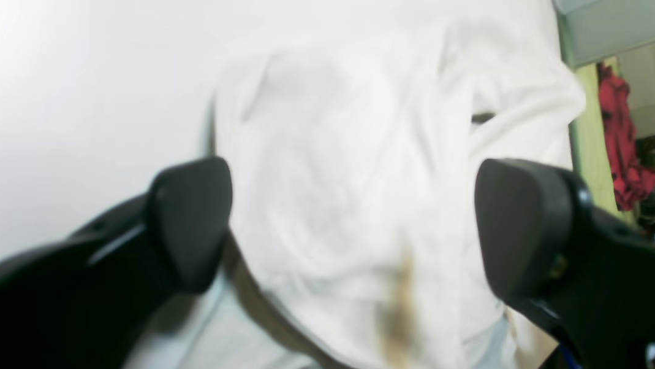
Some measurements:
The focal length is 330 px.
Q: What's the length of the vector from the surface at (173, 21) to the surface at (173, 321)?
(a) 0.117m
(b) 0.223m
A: (a) 0.117m
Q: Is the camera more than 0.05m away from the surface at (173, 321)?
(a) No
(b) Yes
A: (b) Yes
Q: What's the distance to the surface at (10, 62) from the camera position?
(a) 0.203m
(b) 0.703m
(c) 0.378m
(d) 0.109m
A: (d) 0.109m
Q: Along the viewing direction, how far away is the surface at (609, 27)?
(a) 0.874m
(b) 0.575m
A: (b) 0.575m
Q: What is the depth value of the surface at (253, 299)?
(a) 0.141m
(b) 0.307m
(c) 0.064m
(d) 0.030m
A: (a) 0.141m
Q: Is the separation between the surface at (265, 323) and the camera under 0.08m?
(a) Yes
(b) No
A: (b) No
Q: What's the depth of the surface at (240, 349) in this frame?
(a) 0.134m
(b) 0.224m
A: (a) 0.134m
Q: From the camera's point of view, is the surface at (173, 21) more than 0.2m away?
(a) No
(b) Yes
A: (a) No
